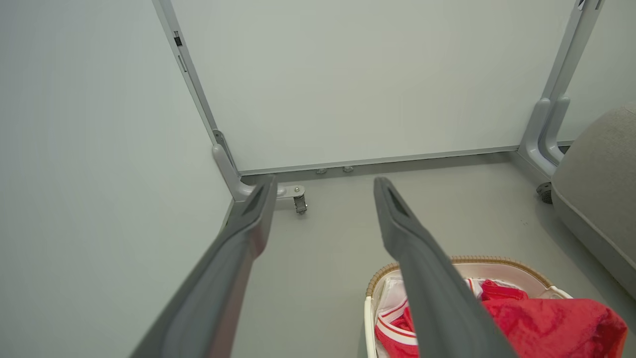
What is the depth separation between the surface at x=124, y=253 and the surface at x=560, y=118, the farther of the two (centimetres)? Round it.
38
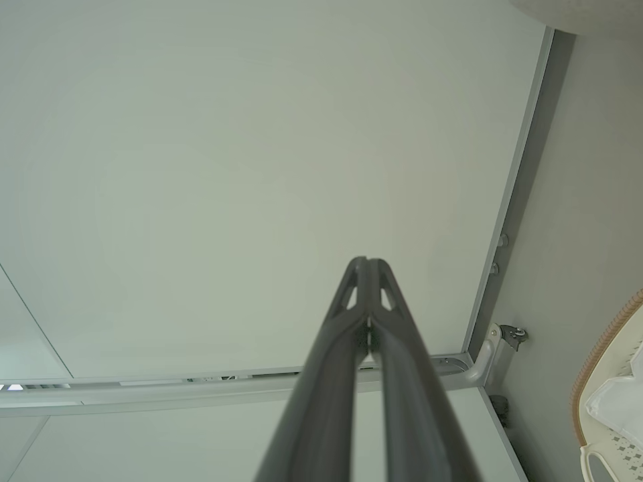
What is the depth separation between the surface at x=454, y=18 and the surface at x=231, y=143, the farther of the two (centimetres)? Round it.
12
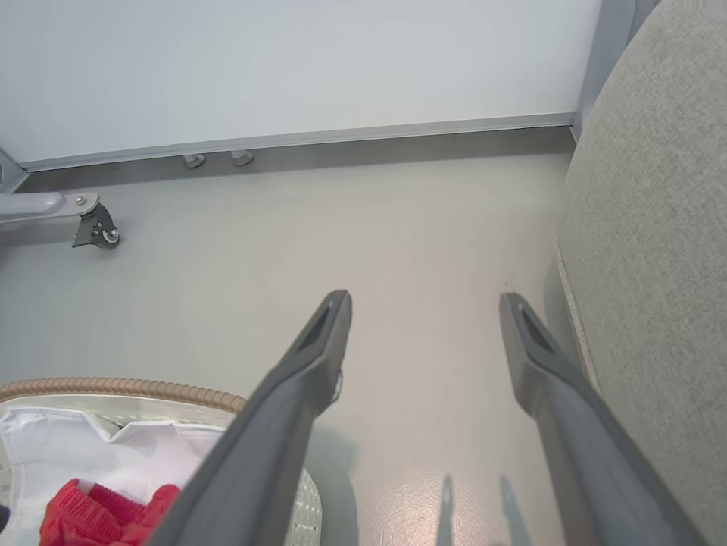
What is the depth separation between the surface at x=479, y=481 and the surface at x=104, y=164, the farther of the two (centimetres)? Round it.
47
